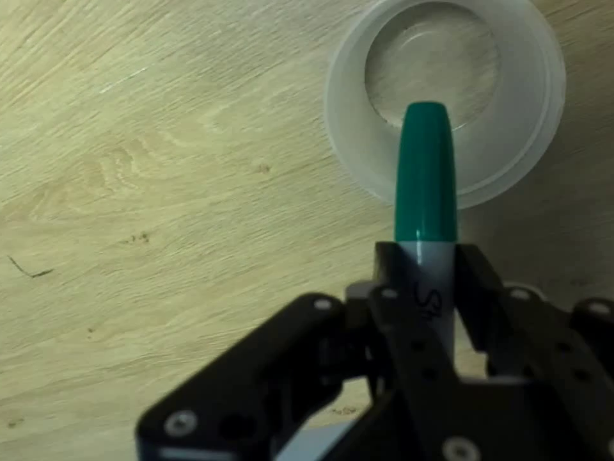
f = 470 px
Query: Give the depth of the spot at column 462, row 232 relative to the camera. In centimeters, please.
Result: 34.9 cm
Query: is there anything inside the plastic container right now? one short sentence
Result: No, the container looks empty.
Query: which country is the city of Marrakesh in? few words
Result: Morocco
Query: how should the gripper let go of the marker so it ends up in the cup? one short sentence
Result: Centre it over the cup's opening, lower it in, then open the jaws gently so the cup doesn't tip.
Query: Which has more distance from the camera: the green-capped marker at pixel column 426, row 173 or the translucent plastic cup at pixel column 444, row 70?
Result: the translucent plastic cup
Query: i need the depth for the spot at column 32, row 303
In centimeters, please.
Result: 45.5 cm
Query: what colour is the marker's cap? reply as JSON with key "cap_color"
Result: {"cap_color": "green"}
